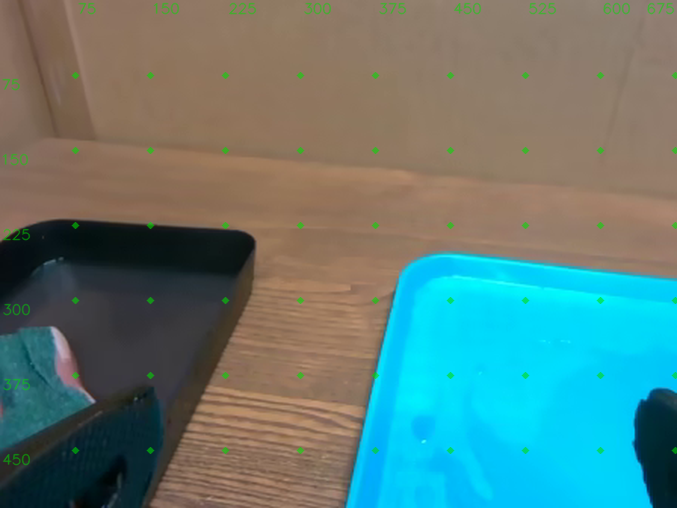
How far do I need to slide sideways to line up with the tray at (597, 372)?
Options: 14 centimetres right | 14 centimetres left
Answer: 14 centimetres right
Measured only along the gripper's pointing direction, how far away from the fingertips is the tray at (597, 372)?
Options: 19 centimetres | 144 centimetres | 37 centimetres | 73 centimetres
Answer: 19 centimetres
